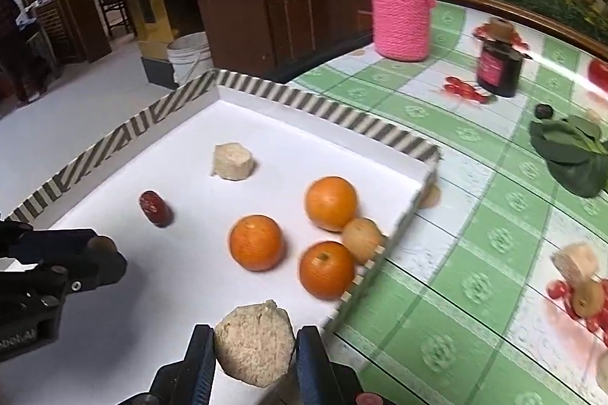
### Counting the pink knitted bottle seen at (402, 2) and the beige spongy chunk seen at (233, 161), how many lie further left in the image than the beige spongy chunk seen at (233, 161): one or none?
none

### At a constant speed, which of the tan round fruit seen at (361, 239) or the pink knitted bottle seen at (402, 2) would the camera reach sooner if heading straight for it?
the tan round fruit

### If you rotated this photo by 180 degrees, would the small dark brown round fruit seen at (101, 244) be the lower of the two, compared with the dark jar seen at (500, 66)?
no

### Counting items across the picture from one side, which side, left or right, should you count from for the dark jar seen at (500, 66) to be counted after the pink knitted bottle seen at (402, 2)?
left

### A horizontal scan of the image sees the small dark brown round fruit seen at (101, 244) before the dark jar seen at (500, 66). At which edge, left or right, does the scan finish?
right

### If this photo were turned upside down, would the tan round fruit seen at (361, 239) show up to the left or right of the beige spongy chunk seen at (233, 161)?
left

